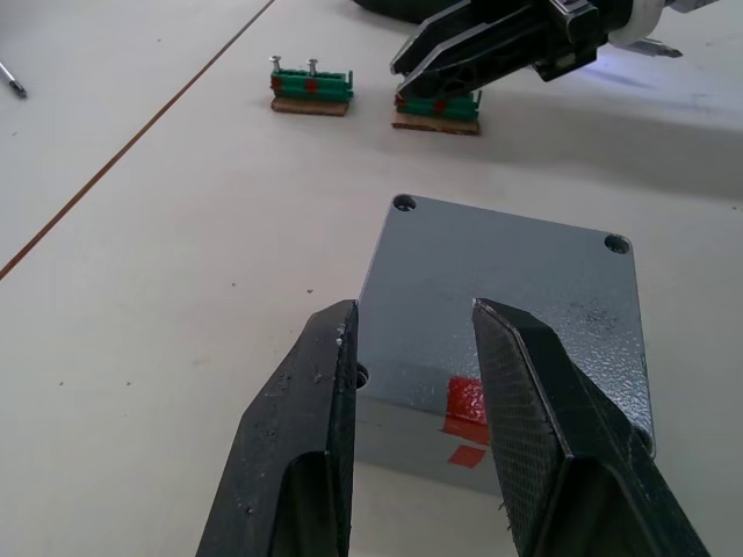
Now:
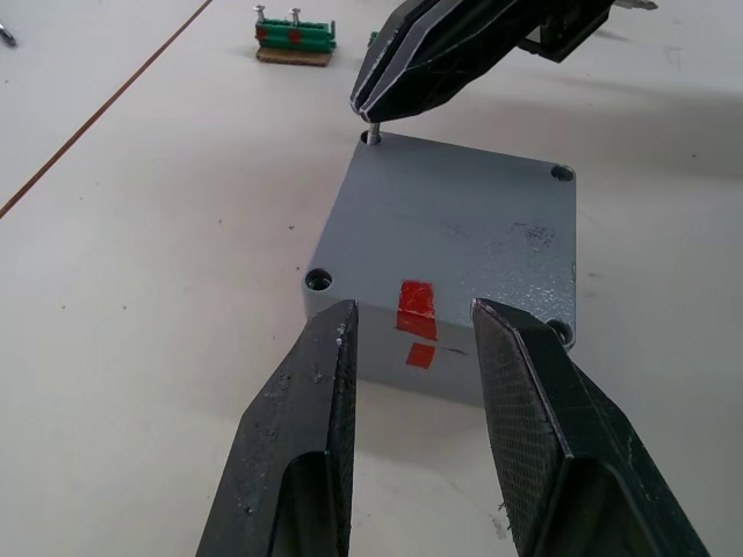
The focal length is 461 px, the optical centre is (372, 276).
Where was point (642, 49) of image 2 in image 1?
[669, 97]
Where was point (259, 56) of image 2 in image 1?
[274, 106]
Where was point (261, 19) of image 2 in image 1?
[277, 69]
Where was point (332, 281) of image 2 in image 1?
[367, 377]
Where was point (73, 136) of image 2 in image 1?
[80, 190]
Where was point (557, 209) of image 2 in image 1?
[617, 286]
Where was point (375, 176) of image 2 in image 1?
[410, 249]
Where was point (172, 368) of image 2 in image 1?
[178, 457]
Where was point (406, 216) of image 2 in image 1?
[448, 296]
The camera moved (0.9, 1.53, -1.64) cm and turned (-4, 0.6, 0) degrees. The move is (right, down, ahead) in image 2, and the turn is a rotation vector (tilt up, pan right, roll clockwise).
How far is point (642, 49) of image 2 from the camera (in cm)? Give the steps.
Match in image 1: (669, 97)
Lens distortion: small
With the camera's turn undone = (669, 97) rotated by (4, -0.6, 0) degrees = (671, 60)
Shift in x = 671 - 642 = 29 px
Pixels from centre = 671 - 372 = 299 px
Depth = (focal length * move right - pixels from centre * move ahead) / shift = (461 * 0.9 - 299 * (-1.64)) / 29 = (414.9 - (-490.36)) / 29 = 905.26 / 29 = 31.2 cm
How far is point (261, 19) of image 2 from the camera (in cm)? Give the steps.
Match in image 1: (277, 69)
Lens distortion: small
With the camera's turn undone = (277, 69) rotated by (4, -0.6, 0) degrees = (269, 28)
Shift in y = 28 - 19 = 9 px, too small to triangulate
Depth by eye: about 27.1 cm
